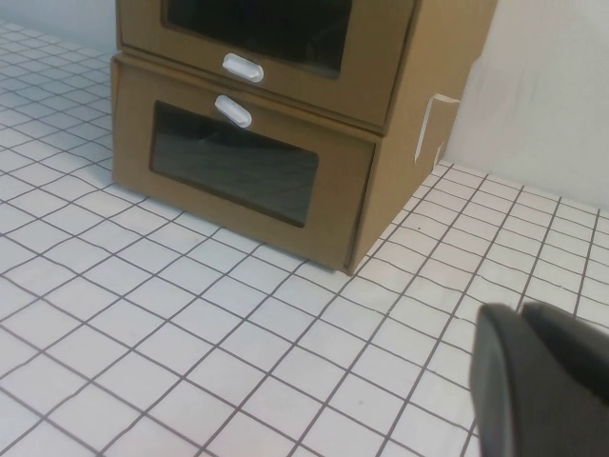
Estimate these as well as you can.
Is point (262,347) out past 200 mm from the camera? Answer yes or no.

yes

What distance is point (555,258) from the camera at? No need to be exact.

63 cm

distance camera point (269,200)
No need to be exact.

55 cm

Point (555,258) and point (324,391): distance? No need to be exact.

34 cm

